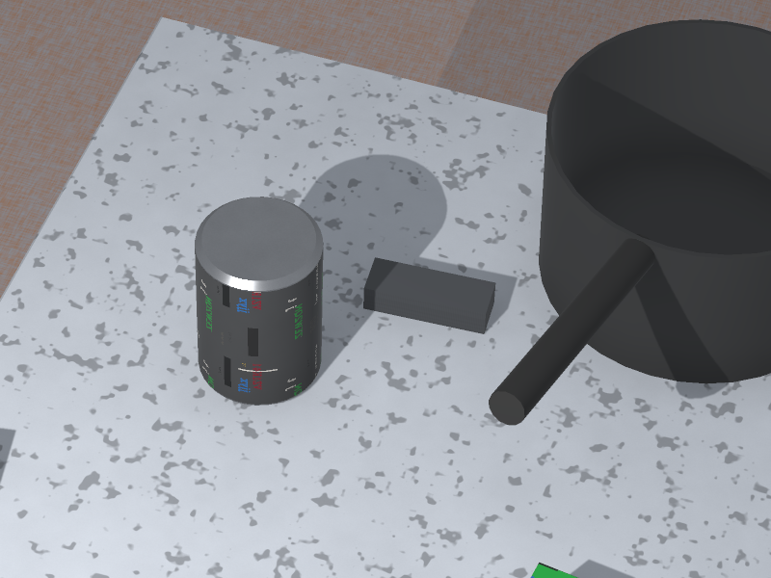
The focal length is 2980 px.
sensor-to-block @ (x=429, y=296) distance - 5.9 feet.
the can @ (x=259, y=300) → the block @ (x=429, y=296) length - 0.5 feet.
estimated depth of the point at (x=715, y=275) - 5.6 feet.
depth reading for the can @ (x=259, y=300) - 5.6 feet.
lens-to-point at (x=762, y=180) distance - 6.2 feet.
